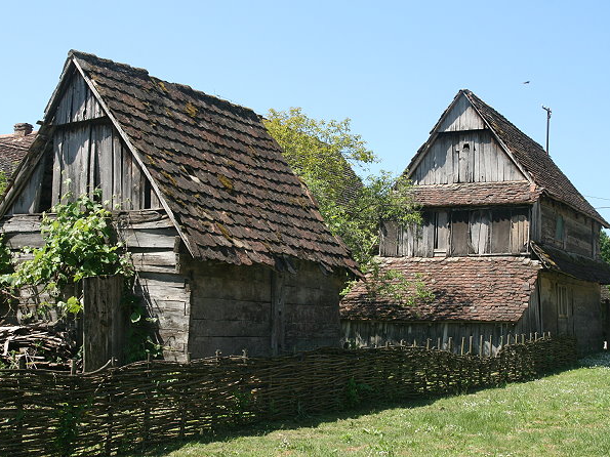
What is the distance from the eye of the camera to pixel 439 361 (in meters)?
18.6

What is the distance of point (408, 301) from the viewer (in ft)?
86.0

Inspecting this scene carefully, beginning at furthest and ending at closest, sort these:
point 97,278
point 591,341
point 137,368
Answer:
point 591,341
point 97,278
point 137,368

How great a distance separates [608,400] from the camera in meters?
17.3

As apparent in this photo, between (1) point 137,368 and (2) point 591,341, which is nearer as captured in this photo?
(1) point 137,368

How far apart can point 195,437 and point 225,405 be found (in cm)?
86

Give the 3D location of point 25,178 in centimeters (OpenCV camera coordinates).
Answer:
(-552, -98, 1605)

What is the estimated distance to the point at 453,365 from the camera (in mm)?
19234

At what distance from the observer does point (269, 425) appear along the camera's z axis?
13013mm

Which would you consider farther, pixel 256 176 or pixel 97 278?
pixel 256 176

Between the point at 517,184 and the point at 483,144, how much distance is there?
2107 mm

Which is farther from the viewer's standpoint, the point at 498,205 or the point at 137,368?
the point at 498,205

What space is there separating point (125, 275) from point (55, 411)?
4.54 m

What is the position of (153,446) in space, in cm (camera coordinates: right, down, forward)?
(-207, 298, 1114)

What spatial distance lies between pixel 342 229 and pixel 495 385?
23.5 ft

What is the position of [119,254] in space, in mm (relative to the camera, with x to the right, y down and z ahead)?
(-3298, 465, 14478)

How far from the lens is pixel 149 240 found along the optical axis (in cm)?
1406

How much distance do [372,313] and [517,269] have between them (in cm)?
521

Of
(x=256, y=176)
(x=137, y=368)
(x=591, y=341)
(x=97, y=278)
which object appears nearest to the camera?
(x=137, y=368)

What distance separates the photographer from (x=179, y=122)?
53.6 ft

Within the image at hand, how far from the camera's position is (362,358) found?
16083 millimetres

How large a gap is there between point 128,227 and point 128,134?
1.65m

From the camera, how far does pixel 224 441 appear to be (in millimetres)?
11542
